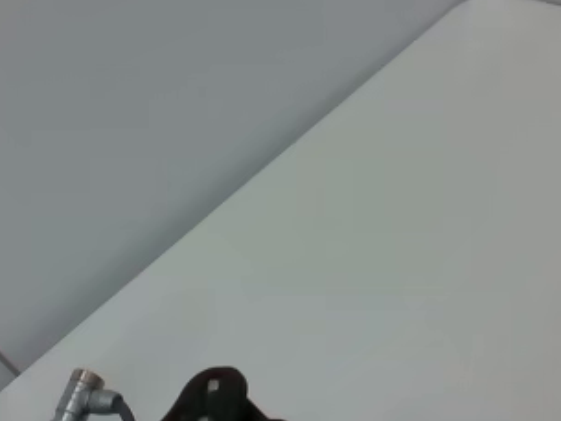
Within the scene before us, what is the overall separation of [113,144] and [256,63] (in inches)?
4.23

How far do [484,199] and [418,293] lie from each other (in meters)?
0.07

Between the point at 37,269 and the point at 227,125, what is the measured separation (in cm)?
15.3

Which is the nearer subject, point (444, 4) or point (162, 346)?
point (162, 346)

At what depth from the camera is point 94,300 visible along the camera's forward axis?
2.376 ft

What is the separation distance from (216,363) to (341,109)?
0.21m

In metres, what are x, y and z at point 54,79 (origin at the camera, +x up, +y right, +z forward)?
(0.078, -0.135, 0.658)

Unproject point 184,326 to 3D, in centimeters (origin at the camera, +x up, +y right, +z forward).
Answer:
(-6.8, -5.6, 64.8)

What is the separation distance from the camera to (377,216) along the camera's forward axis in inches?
24.73

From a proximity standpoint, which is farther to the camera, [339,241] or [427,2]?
[427,2]

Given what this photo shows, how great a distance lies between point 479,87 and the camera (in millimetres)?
672

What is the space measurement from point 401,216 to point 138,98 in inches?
7.30

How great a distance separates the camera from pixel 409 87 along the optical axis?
71.4 cm

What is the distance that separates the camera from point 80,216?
0.70 metres

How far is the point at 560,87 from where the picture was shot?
0.63 meters

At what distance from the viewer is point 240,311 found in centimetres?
63.1

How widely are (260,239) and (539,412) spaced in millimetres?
246

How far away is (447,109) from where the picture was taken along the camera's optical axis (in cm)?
67.2

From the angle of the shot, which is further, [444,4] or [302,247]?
[444,4]

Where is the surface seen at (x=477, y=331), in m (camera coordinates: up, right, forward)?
(-0.056, 0.091, 0.522)

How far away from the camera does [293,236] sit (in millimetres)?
659
